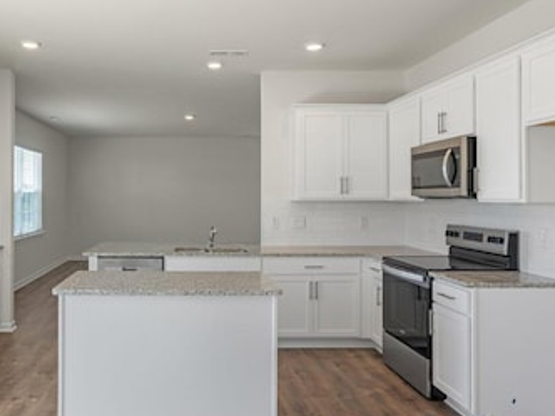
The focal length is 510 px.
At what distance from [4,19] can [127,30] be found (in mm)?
871

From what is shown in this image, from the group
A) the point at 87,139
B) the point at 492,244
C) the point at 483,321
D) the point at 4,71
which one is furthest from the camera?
the point at 87,139

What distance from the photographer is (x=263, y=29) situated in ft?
12.4

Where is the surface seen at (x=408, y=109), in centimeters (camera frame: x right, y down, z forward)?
(107, -84, 459)

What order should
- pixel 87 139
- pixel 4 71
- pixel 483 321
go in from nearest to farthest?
pixel 483 321 → pixel 4 71 → pixel 87 139

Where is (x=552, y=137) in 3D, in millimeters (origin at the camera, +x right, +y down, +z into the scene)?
(1515, -400, 3229)

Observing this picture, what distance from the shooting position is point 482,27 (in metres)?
4.12

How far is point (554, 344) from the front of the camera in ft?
10.7

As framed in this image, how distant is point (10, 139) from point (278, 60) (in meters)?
2.69

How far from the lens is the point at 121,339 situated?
8.70 ft

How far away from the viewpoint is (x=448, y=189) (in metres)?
3.86

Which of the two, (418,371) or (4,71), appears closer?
(418,371)

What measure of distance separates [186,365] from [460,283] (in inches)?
67.4

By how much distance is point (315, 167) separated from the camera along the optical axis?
489cm

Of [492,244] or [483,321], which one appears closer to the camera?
[483,321]

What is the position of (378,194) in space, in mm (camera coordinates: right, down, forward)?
(891, -126, 4962)

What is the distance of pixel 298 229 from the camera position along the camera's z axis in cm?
519

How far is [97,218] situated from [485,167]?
8.00m

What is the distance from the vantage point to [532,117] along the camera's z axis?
3.14 meters

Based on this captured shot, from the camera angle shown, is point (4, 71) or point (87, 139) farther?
point (87, 139)

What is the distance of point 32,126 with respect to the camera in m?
7.54

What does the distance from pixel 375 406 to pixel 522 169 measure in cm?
173

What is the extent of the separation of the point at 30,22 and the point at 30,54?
0.83 m
